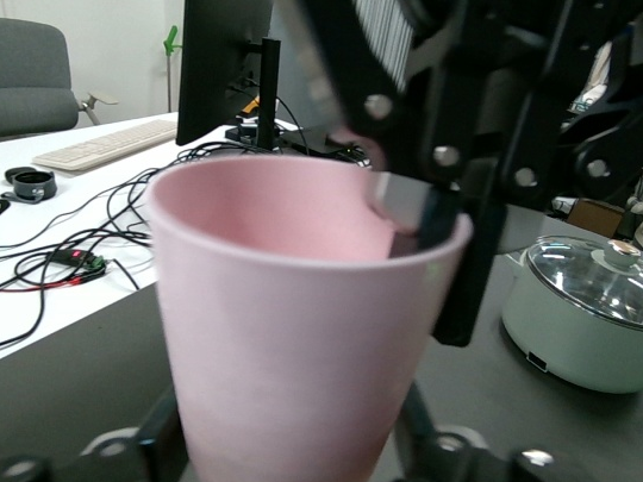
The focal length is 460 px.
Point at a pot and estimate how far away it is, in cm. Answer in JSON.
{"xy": [592, 314], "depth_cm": 60.3}
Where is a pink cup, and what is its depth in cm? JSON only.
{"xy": [299, 330], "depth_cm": 8.8}
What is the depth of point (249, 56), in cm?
104.7
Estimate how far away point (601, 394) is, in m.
0.665
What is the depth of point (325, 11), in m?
0.100
